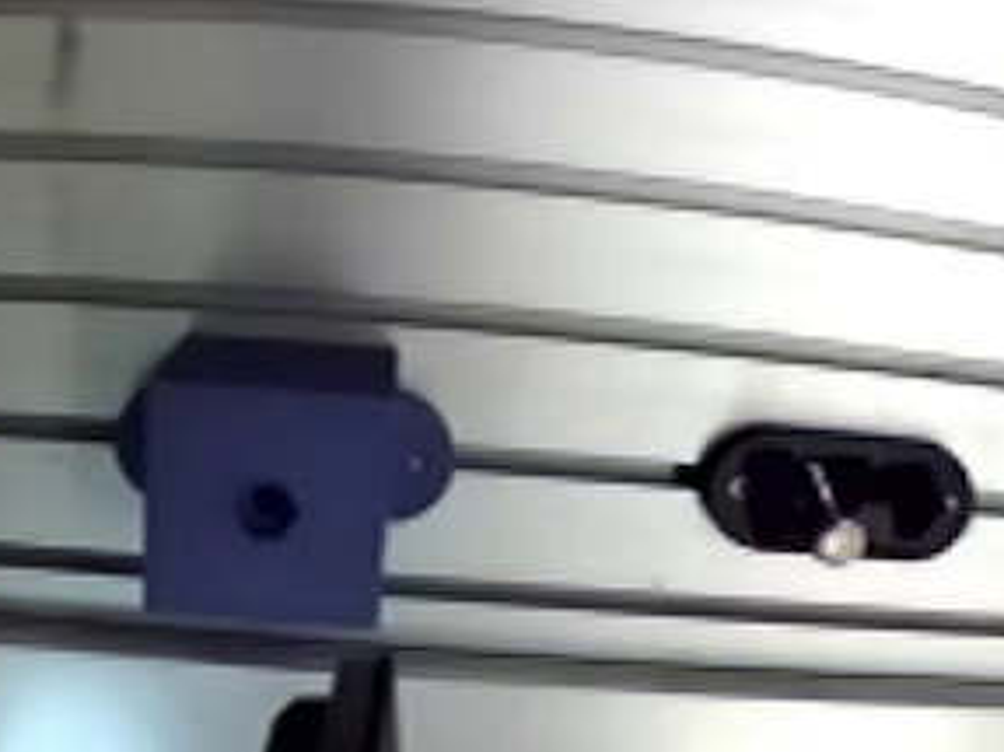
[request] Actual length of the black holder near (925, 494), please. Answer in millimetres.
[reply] Roughly 111 mm at its longest.
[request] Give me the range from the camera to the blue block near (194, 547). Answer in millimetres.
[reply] Approximately 406 mm.
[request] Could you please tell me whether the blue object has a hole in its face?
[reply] Yes, it does.
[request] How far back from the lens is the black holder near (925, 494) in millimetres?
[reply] It's roughly 458 mm from the lens.
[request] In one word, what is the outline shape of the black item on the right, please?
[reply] Oval
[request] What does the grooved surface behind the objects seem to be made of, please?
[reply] It seems to be made of metal.
